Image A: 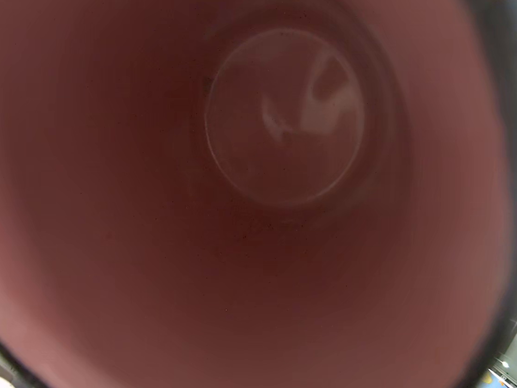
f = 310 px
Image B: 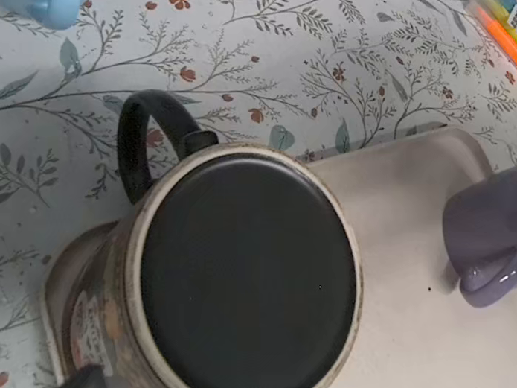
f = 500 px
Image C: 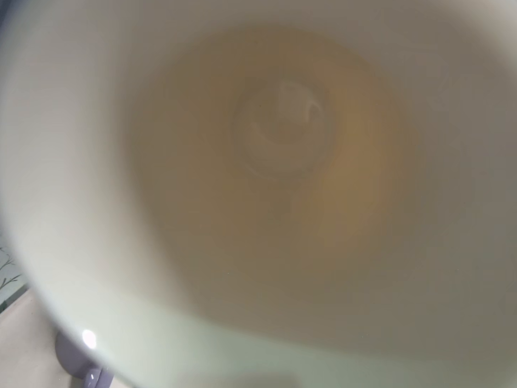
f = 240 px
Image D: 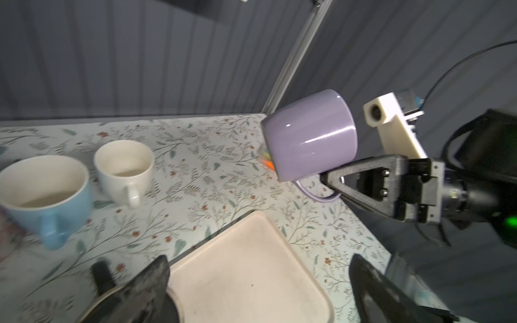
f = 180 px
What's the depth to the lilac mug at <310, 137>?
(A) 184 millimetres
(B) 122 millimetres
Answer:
(A)
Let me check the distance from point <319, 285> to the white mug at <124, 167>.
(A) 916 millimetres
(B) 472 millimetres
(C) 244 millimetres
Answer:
(B)
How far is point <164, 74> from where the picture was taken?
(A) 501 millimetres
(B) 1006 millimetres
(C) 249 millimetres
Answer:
(A)
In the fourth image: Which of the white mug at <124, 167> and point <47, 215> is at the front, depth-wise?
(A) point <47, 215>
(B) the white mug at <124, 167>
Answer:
(A)
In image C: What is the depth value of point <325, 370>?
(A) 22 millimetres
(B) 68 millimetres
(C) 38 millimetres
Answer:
(B)
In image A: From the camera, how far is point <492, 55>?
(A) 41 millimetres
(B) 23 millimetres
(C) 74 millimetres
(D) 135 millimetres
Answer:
(A)
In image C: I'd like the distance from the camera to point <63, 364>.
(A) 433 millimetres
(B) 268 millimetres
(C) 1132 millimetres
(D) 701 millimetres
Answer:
(B)
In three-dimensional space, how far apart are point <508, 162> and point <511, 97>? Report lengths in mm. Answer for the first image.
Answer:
8 millimetres
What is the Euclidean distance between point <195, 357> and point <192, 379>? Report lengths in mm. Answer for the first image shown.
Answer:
6 millimetres
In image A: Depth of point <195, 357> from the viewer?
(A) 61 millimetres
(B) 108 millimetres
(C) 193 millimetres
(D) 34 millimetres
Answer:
(A)
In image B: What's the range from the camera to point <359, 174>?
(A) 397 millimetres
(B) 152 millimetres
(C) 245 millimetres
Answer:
(A)
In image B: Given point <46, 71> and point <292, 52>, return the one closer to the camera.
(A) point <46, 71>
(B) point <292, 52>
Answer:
(A)
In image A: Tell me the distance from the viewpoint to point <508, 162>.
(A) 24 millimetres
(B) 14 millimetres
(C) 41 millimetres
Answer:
(C)
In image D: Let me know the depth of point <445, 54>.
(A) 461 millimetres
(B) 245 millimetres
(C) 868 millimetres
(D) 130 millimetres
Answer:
(A)
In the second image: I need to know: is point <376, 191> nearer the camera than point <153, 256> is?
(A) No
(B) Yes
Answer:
(A)
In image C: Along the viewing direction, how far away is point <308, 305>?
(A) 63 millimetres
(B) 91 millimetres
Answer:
(B)
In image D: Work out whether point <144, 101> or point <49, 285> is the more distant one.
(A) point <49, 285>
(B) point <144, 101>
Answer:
(B)
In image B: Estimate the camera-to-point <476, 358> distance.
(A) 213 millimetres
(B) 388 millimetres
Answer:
(B)
